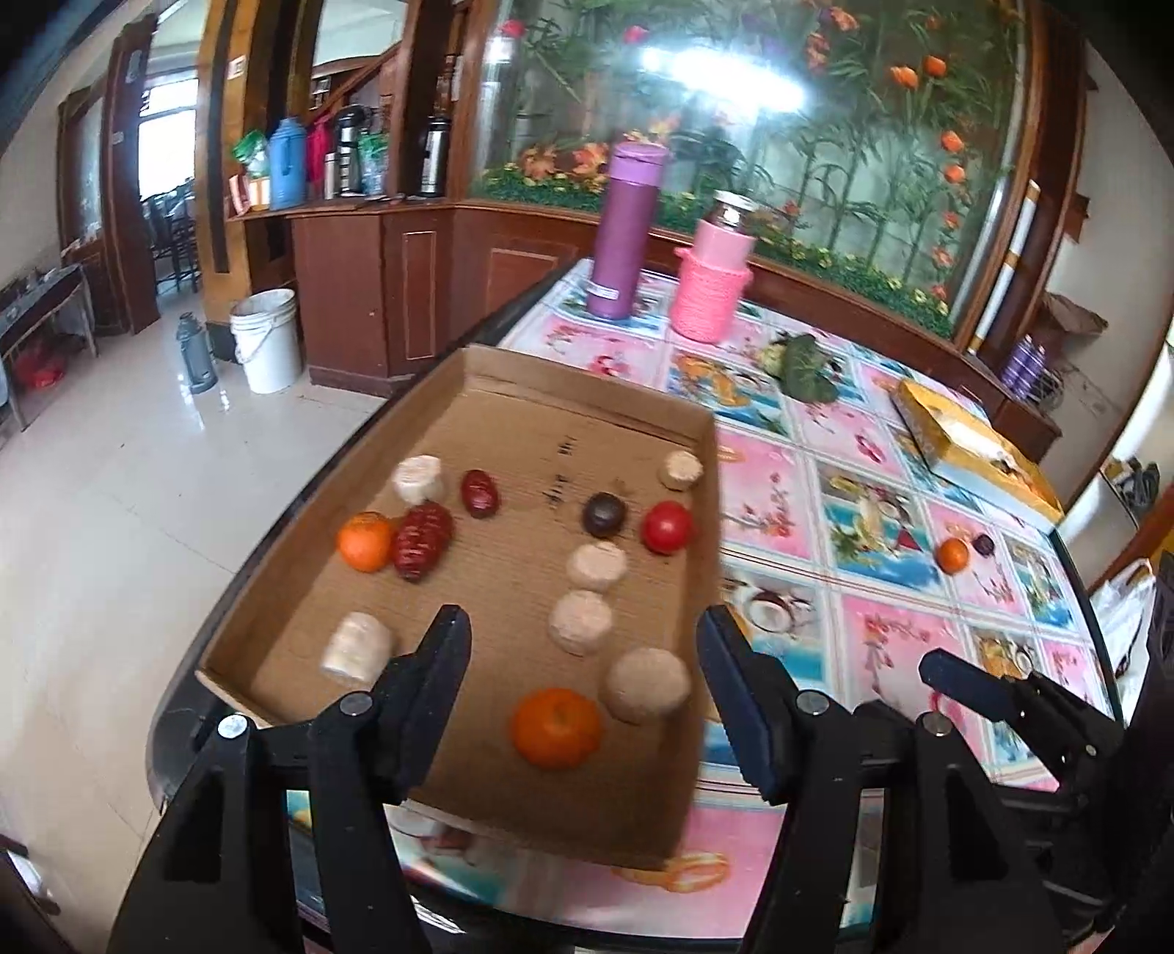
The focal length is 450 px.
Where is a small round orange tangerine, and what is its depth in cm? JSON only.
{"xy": [556, 726], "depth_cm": 15.5}
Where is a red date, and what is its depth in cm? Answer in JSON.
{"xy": [478, 492], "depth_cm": 25.1}
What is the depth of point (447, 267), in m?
1.346
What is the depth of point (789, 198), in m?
1.074
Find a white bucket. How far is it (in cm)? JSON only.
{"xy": [263, 323], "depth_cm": 131.2}
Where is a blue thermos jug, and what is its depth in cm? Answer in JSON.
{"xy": [283, 170], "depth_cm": 99.8}
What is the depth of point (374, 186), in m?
1.194
